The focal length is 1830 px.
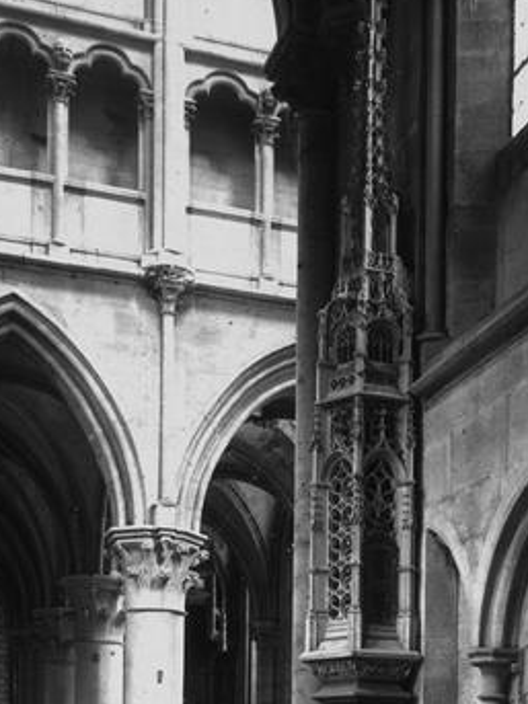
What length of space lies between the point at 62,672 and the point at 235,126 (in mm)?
11024

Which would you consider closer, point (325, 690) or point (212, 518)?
point (325, 690)

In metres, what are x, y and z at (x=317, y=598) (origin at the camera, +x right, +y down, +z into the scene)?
(0.38, 1.76, 13.01)

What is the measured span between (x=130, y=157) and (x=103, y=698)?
8.37m

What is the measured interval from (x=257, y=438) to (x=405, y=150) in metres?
18.5

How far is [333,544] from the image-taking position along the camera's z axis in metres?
12.8

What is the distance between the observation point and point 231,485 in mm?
35116

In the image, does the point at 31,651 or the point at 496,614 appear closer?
the point at 496,614

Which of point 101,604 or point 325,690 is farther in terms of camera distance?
point 101,604

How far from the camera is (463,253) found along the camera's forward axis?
12859 millimetres

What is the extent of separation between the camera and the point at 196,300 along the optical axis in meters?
25.1

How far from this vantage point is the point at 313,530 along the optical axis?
13.1m

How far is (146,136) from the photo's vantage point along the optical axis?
82.0ft

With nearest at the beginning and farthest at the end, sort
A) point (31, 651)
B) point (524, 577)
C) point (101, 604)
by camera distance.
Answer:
point (524, 577) < point (101, 604) < point (31, 651)

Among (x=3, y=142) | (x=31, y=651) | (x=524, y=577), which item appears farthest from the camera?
(x=31, y=651)

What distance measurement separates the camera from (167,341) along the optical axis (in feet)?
81.5

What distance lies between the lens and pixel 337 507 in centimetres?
1279

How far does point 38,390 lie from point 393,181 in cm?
1578

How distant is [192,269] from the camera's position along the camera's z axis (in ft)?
81.9

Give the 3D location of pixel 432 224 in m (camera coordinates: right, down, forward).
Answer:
(1.19, -0.90, 13.01)

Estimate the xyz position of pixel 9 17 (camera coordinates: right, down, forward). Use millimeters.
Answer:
(-3334, -4382, 24482)

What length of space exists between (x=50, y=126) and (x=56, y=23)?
1.36 meters

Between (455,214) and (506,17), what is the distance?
4.91 feet
